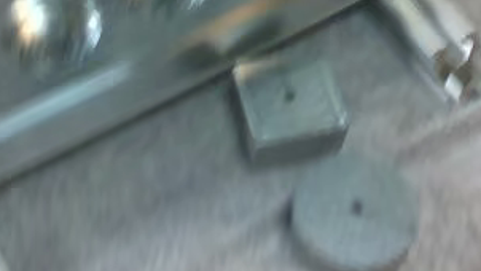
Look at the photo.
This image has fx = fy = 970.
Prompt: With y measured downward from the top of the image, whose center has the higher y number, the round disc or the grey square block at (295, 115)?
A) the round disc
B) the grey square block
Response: A

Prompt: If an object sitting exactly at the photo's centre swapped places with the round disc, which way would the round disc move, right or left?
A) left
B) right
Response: A

